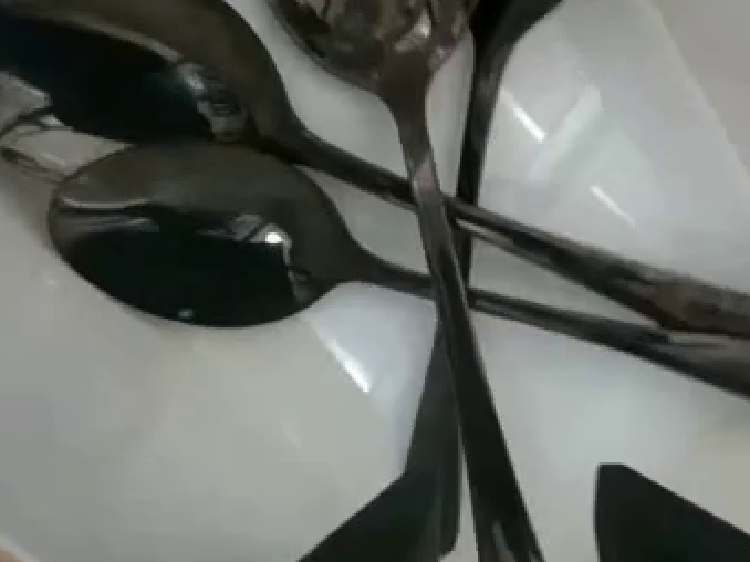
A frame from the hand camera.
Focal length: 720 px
Question: Which way should the white tray at (160, 450) slide to reach the farther side edge of the photo, right or left?
Answer: right

Question: I want to add a text label beside the thin black spoon at (200, 229) on its side away from the gripper. Should it go to the right or left of the thin black spoon at (200, 229)?
Answer: left

Question: Looking through the wrist camera, on which side of the gripper would you not find the thin black spoon at (200, 229): left or right?
Answer: right

